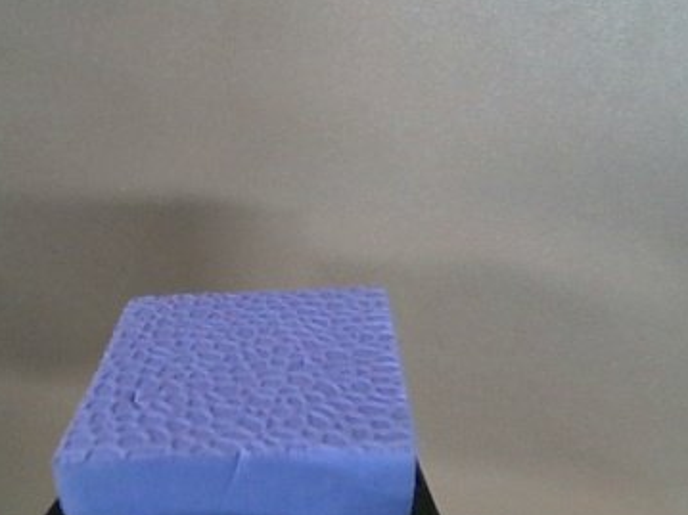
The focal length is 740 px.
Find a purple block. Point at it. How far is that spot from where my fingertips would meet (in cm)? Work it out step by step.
Where the fingertips would meet: pixel (253, 475), depth ~ 16.4 cm
Purple block: pixel (234, 462), depth ~ 11.6 cm
Ahead = object depth - fingertip depth = 11.6 - 16.4 = -4.8 cm
Right of the fingertips ~ 0.0 cm
Down from the fingertips ~ -1.9 cm
Distance = sqrt(ahead**2 + right**2 + down**2) = sqrt((-4.8)**2 + 0.0**2 + (-1.9)**2) = 5.2 cm
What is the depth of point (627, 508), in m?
0.291
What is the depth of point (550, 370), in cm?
27.1
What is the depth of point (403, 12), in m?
0.231
